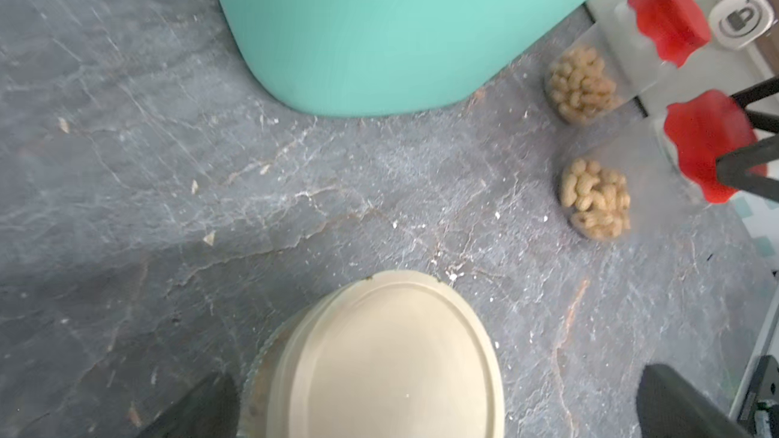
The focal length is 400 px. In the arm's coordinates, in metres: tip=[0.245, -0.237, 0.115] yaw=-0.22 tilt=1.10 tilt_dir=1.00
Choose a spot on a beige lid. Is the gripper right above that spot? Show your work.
Beige lid: at (385, 424)
Spot straight below the gripper: (368, 401)
Error right in the image: about 0.006 m
Error up in the image: about -0.006 m
Image right, in the arm's axes = (cos(yaw), sin(yaw)) = (cos(-0.22), sin(-0.22)) = (0.976, -0.218)
Image up, in the arm's axes = (-sin(yaw), cos(yaw)) = (0.218, 0.976)
Move = error right * image right + error up * image up = 0.006 * (0.976, -0.218) + (-0.006) * (0.218, 0.976) = (0.005, -0.007) m
Target = tip + move = (0.245, -0.237) + (0.005, -0.007) = (0.250, -0.244) m
Length of the move = sqrt(0.005^2 + (-0.007)^2) = 0.009 m
Lined up (within 0.02 m)? 0.009 < 0.02, so yes
